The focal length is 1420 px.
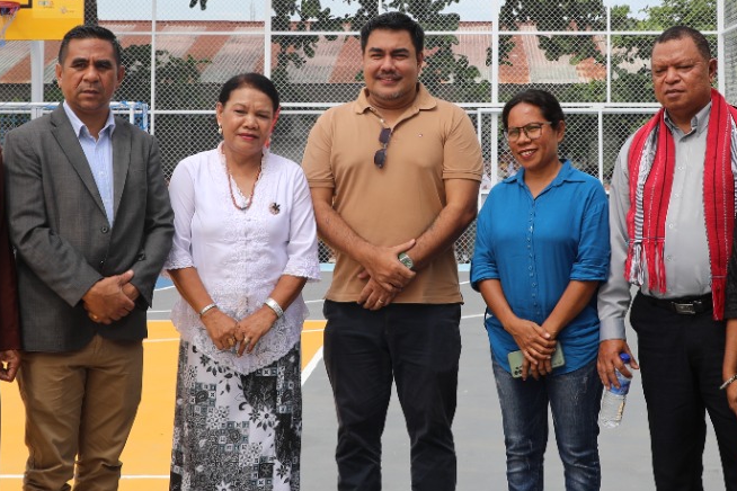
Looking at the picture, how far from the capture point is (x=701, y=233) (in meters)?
4.59

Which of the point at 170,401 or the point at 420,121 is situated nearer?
the point at 420,121

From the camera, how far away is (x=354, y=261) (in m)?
5.21

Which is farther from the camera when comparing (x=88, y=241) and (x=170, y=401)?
(x=170, y=401)

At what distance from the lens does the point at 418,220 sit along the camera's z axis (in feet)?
16.9

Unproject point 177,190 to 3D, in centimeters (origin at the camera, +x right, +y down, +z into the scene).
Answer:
(-68, -20, 510)

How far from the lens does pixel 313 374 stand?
10.2m

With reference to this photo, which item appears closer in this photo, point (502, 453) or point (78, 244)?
point (78, 244)

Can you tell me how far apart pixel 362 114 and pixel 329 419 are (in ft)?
11.0

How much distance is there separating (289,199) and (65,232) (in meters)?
0.81

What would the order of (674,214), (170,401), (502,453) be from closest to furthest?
(674,214), (502,453), (170,401)

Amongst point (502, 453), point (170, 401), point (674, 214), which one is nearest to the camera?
point (674, 214)

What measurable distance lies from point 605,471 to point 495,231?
2370 mm

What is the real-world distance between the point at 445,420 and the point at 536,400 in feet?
1.21

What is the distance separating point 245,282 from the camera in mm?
5017

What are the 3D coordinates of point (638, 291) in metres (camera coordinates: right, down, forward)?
(0.92, 0.16, 4.83)

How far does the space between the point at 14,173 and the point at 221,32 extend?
13.3m

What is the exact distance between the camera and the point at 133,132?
503 cm

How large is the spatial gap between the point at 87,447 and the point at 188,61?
13460mm

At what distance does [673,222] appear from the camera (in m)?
4.65

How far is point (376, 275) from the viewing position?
506 cm

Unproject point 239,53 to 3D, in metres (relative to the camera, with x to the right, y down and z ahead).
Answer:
(-1.62, -2.42, 17.83)

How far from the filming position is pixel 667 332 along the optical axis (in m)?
4.68
